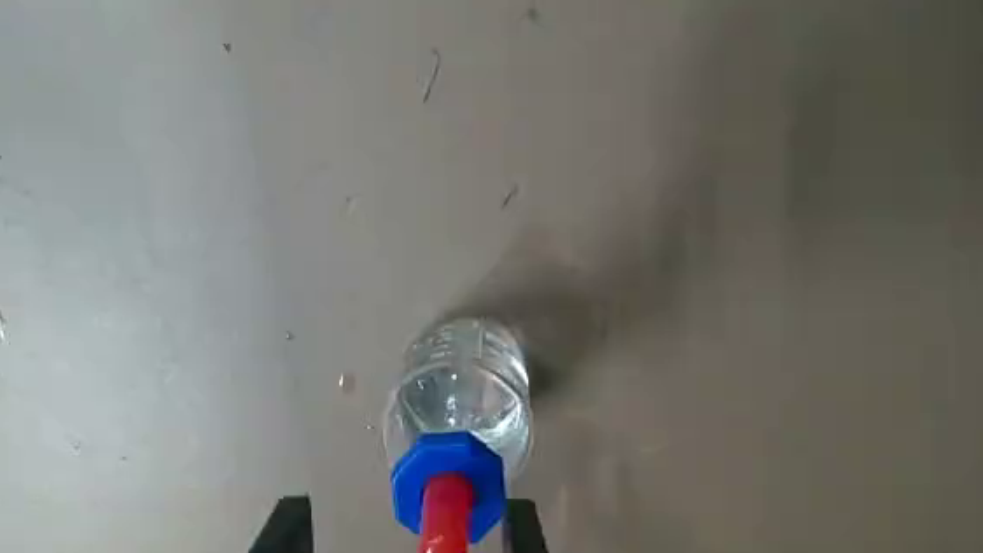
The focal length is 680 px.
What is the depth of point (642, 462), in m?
0.314
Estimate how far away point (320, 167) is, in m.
0.289
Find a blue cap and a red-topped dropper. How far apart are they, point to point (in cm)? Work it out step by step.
Blue cap: at (441, 454), depth ≈ 20.3 cm
Red-topped dropper: at (450, 497), depth ≈ 19.2 cm
Offset in the image plane ≈ 1.0 cm
Depth offset = 20.3 − 19.2 = 1.1 cm
Total distance = √(offset in the image plane² + depth offset²) = √(1.0² + 1.1²) = 1.5 cm
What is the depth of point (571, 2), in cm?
26.7
